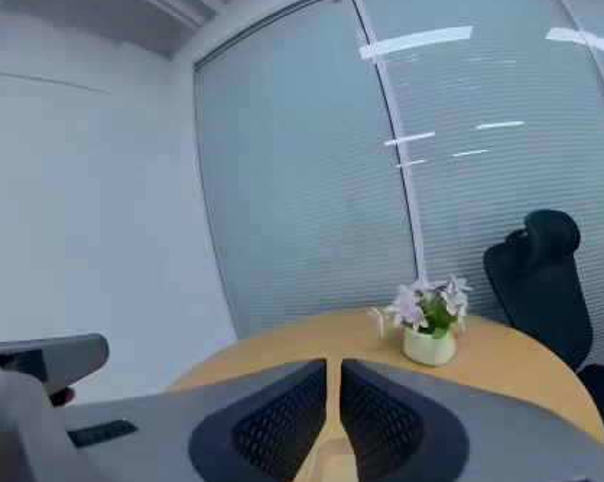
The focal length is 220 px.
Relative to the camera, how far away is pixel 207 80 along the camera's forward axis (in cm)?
114.7

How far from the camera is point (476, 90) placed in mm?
594

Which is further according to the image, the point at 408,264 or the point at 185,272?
the point at 185,272

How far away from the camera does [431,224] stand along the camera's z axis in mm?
744

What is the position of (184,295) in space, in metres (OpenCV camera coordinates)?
(-0.630, 0.279, 1.103)

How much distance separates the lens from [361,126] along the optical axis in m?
0.816

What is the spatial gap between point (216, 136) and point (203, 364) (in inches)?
43.43

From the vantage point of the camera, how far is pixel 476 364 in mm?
336

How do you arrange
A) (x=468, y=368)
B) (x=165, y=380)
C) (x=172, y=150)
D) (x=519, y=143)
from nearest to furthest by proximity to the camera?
(x=468, y=368)
(x=519, y=143)
(x=165, y=380)
(x=172, y=150)

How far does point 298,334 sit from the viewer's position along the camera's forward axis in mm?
748

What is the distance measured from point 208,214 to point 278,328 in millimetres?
758

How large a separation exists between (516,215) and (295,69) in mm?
1163

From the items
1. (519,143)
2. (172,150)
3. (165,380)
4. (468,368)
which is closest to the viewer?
(468,368)

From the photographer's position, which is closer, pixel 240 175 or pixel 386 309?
pixel 386 309

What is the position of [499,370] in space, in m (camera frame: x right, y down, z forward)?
(0.389, 0.266, 0.290)

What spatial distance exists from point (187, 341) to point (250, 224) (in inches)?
28.04

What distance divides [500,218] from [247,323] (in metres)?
1.330

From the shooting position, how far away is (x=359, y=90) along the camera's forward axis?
31.51 inches

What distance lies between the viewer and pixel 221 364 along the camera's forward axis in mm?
617

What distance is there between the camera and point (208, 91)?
1.147 metres

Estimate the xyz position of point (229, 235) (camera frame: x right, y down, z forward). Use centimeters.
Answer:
(-39.2, -2.8, 117.0)

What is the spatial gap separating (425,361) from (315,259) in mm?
637

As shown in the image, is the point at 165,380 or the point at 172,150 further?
the point at 172,150
